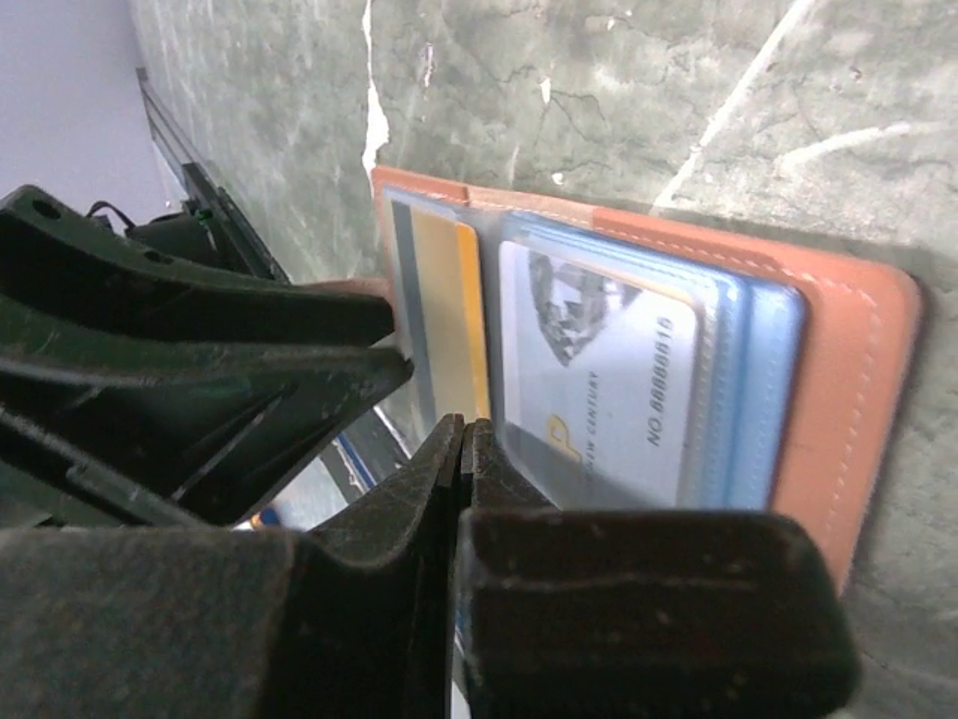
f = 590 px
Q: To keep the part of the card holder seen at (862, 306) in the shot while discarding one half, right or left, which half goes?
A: Left
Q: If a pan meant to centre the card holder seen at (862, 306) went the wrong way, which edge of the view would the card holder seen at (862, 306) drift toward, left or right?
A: Right
